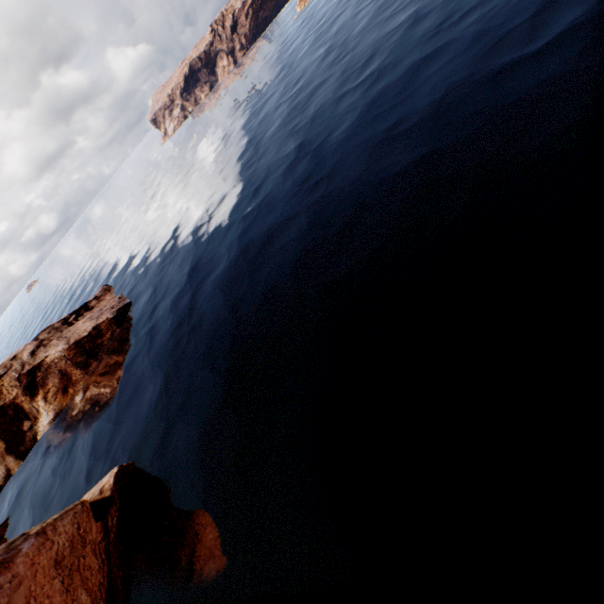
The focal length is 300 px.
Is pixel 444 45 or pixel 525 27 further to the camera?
pixel 444 45

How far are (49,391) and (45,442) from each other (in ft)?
20.9

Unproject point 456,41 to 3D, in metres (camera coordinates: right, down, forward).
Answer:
(13.26, -22.34, 25.95)

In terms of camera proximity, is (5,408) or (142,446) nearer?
(142,446)

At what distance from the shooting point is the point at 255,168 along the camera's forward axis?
42.5m

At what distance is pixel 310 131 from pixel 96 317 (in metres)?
39.8

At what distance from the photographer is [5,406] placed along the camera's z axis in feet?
129

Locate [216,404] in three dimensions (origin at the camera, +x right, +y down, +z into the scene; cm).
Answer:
(-597, 715, 2109)

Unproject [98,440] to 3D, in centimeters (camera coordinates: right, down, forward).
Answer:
(-2000, 1360, 2970)

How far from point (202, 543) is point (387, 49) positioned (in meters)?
48.1

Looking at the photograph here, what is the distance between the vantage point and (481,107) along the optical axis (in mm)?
19781

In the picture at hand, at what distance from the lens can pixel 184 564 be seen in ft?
52.5

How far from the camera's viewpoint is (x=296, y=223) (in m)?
27.2

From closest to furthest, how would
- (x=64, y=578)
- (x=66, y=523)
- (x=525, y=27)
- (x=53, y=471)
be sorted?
(x=64, y=578), (x=66, y=523), (x=525, y=27), (x=53, y=471)

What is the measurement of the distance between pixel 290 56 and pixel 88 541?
85477 mm

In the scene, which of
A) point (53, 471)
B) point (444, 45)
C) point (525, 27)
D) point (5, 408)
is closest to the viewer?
point (525, 27)

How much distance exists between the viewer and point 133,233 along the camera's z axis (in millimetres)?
76625

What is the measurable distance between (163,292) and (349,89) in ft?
111

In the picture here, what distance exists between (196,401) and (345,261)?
15130 millimetres

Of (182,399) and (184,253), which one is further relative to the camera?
(184,253)

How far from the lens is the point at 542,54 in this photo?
61.6 feet

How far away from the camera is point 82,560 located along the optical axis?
15641mm

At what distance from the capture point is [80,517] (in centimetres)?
1658
